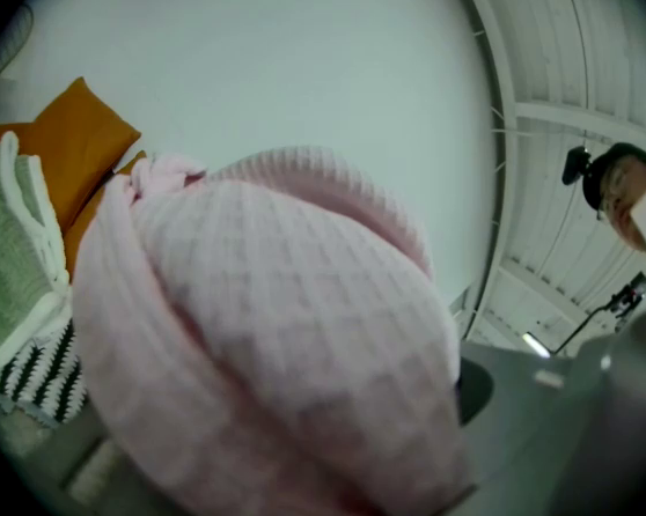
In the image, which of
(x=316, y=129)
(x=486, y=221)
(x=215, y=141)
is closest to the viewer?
(x=215, y=141)

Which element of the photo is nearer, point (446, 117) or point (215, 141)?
point (215, 141)

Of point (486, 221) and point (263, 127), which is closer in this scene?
point (263, 127)

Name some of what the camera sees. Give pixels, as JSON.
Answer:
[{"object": "cloth", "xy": [273, 334]}]

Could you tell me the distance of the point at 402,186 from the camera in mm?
872

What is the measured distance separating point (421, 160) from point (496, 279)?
253.7cm

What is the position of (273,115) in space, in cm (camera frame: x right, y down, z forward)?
(-19.0, -52.5, 52.4)

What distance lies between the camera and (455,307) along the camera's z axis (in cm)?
292.5

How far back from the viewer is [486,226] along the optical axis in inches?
56.48

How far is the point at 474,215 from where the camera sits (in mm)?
1247

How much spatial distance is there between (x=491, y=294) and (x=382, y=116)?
11.709 ft

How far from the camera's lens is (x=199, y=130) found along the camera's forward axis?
0.459 metres

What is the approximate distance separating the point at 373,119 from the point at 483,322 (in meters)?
4.998

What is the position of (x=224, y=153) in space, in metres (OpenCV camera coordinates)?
(-0.367, -0.377, 0.535)

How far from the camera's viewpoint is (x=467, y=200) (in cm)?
111.2

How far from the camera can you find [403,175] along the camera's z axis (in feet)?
2.743

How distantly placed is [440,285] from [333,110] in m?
1.867

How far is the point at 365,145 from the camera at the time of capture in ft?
2.280
